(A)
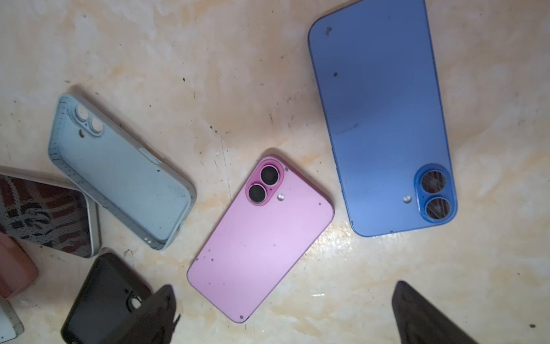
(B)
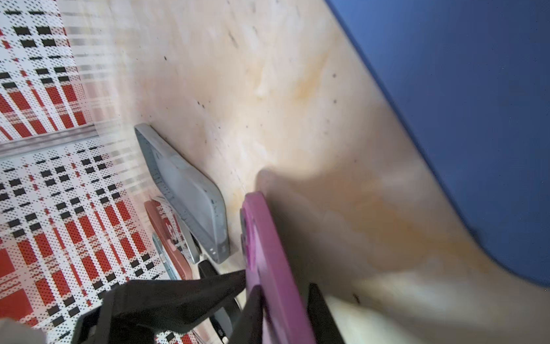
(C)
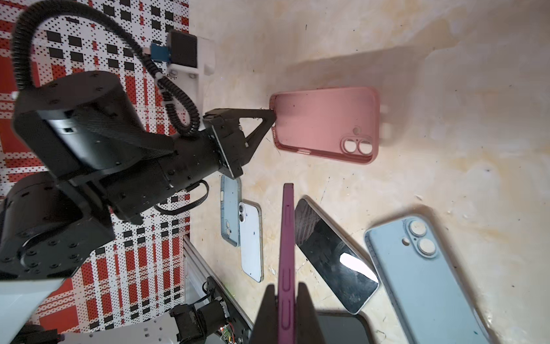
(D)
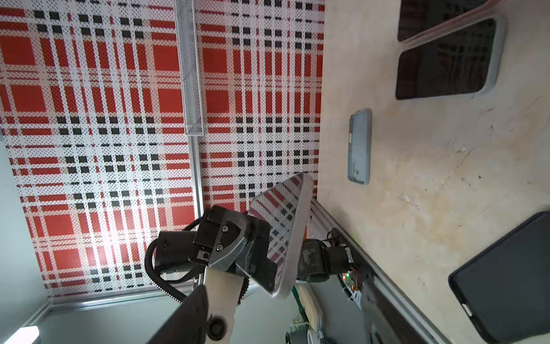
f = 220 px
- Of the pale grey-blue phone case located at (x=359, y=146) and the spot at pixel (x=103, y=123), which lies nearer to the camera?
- The pale grey-blue phone case located at (x=359, y=146) is the nearer one.
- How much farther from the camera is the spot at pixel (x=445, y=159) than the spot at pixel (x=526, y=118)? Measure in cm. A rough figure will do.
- Something like 9 centimeters.
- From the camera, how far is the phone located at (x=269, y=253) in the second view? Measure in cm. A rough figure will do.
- About 8 centimeters from the camera.
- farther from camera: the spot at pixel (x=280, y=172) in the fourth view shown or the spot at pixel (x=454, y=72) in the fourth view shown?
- The spot at pixel (x=280, y=172) in the fourth view shown is the farther one.
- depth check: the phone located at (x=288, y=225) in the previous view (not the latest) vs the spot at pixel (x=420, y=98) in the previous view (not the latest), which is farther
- The spot at pixel (x=420, y=98) in the previous view (not the latest) is more distant.
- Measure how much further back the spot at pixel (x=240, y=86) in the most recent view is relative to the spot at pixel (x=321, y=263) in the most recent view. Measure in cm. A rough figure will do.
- Depth difference is 23 centimeters.
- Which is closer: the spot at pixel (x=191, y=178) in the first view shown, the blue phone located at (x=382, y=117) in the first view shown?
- It looks like the blue phone located at (x=382, y=117) in the first view shown is nearer.
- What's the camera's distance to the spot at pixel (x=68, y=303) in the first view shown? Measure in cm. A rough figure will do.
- Approximately 28 centimeters.
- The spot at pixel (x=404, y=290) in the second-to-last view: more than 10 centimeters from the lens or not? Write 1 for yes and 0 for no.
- 1
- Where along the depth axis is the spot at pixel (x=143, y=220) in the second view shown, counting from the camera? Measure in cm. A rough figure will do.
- Roughly 67 centimeters from the viewpoint.
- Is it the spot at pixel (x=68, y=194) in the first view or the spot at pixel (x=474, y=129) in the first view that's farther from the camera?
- The spot at pixel (x=68, y=194) in the first view is further away.
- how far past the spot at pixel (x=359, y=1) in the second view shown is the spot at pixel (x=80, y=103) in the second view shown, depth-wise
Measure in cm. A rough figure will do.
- Close to 66 centimeters.
